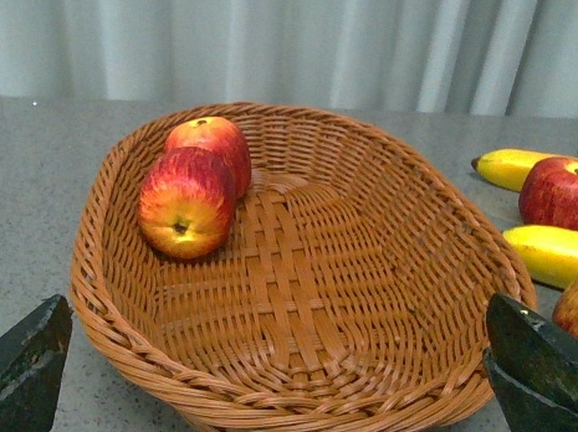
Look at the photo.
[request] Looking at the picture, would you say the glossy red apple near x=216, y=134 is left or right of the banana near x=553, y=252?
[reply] left
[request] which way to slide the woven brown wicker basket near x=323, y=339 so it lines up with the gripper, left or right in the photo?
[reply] left
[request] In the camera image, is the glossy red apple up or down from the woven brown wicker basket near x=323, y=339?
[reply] up
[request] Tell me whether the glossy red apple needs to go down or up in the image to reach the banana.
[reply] down
